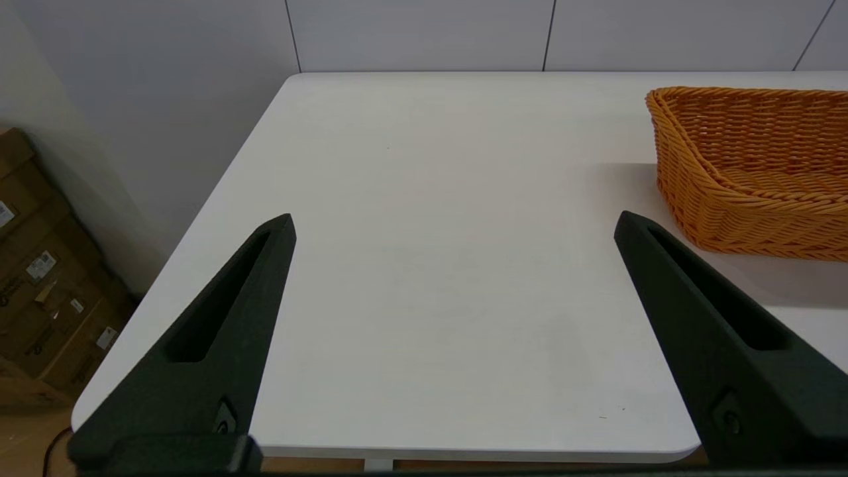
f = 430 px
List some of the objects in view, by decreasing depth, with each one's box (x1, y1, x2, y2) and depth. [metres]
1. brown cardboard box: [41, 299, 125, 398]; 0.910 m
2. brown cardboard box: [0, 217, 100, 329]; 0.881 m
3. brown cardboard box: [0, 161, 54, 238]; 0.790 m
4. brown cardboard box: [0, 194, 70, 280]; 0.783 m
5. brown cardboard box: [0, 128, 34, 178]; 0.765 m
6. brown wicker basket: [647, 87, 848, 261]; 0.471 m

